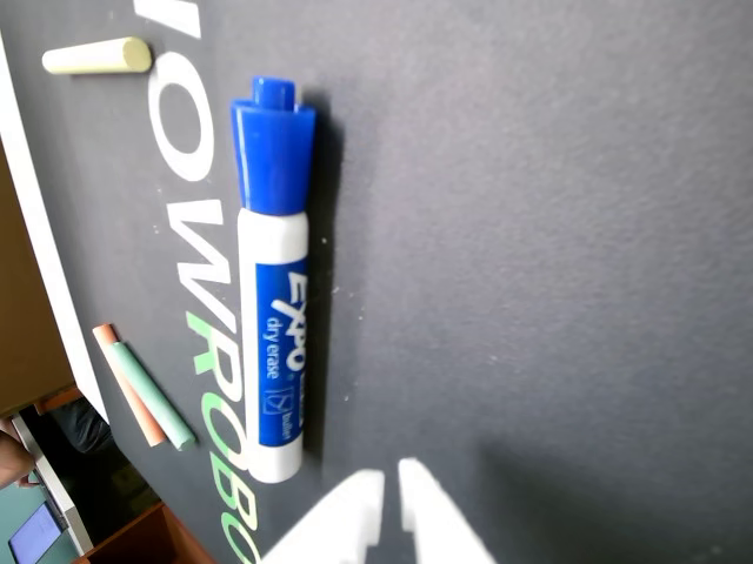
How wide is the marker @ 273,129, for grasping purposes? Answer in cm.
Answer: 1.6 cm
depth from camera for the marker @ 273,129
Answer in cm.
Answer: 8.3 cm
